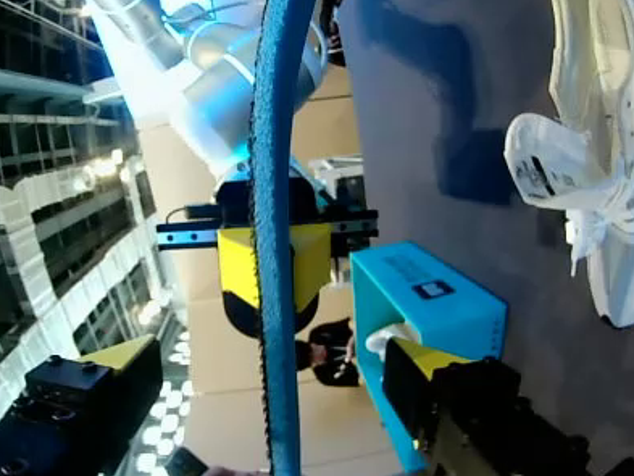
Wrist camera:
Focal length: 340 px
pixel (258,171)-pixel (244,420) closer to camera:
Pixel (258,171)
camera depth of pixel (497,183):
0.4 meters
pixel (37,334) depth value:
3.4 meters
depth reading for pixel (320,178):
2.1 meters
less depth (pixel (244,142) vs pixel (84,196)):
Pixel (244,142)
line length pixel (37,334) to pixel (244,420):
3.5 meters
